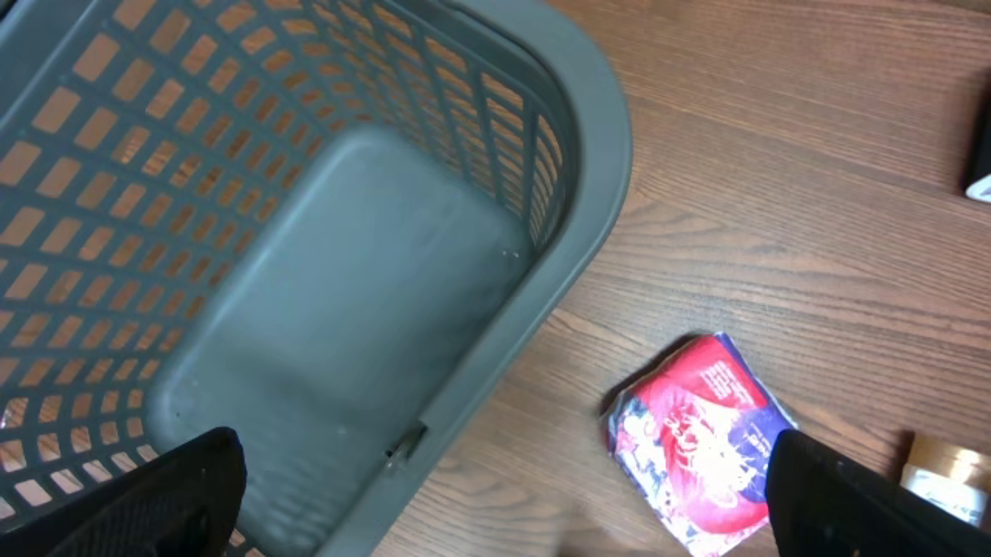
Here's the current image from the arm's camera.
Please estimate the fingertips' distance from the grey basket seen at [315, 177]. Answer in centimetres. It measures 43.2 cm.
